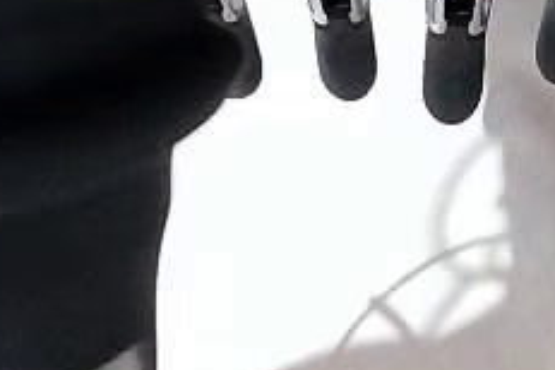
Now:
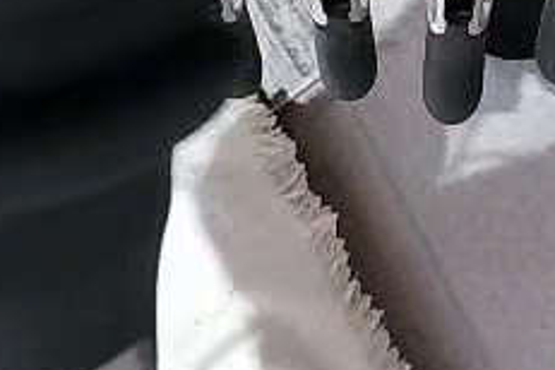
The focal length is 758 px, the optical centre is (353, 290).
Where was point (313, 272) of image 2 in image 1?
out of view
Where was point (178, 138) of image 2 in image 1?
on the gripper
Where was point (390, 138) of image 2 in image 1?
out of view
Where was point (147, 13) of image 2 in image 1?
on the gripper
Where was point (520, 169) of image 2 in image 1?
out of view
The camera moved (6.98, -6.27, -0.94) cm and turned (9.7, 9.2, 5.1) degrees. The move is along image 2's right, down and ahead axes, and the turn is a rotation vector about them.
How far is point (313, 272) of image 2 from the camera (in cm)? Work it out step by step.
Match in image 1: out of view, so can't triangulate
Estimated depth ≈ 46.9 cm
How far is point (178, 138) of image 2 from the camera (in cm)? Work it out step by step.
Match in image 1: it moves with the camera, so can't triangulate
Estimated depth ≈ 6.2 cm
